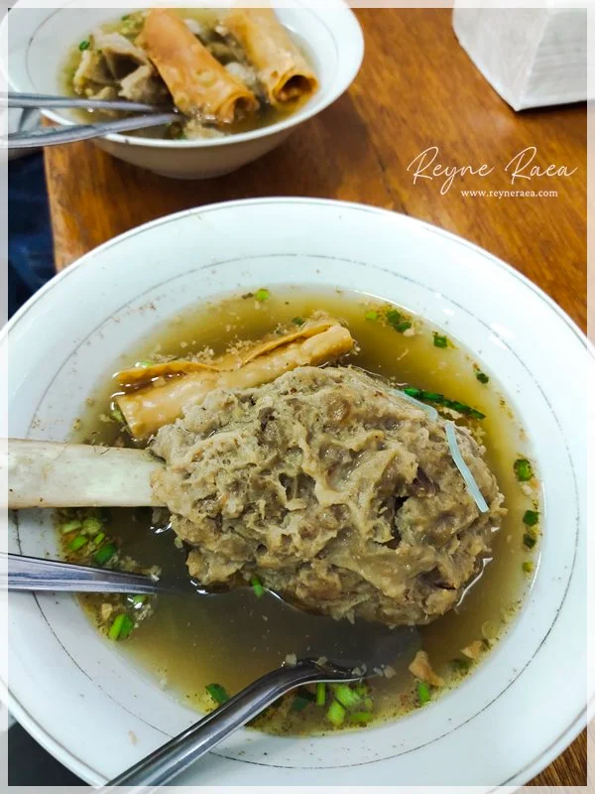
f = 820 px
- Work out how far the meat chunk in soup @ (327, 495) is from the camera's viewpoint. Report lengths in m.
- 0.227 meters
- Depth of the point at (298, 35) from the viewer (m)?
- 0.373 meters
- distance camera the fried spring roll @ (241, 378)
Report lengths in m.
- 0.284 meters
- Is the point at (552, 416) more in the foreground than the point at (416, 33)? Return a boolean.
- true
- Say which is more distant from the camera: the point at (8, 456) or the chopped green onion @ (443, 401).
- the chopped green onion @ (443, 401)
